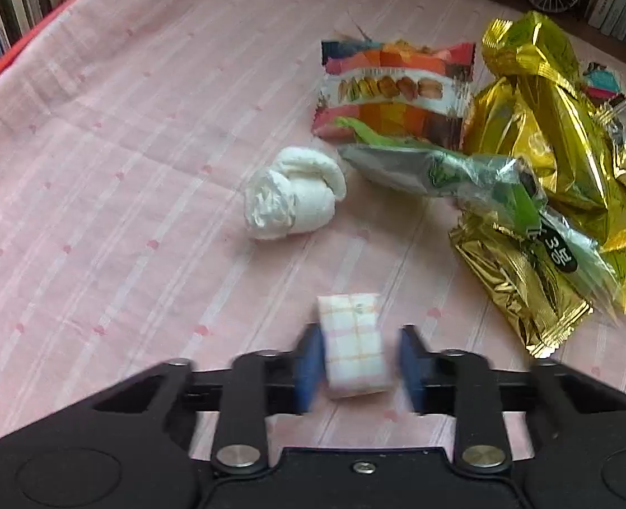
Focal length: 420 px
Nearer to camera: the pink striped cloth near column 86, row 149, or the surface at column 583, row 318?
the surface at column 583, row 318
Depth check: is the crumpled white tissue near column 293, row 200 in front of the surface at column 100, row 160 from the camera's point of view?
yes
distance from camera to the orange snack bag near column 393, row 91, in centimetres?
18.6 cm
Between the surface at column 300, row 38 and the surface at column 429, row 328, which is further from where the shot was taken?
the surface at column 300, row 38
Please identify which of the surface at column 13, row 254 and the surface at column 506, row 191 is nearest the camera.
the surface at column 506, row 191
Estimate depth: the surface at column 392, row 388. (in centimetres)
16.3 cm
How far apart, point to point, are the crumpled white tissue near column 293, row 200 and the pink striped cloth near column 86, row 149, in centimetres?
13.8 cm
